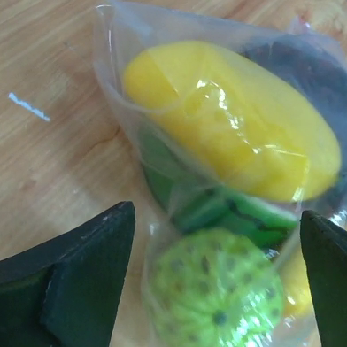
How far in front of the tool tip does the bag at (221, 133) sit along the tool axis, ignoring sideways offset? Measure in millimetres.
33
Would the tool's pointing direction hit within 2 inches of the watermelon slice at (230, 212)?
Yep.
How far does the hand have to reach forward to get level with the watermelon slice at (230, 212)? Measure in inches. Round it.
1
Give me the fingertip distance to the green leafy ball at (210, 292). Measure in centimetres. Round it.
5
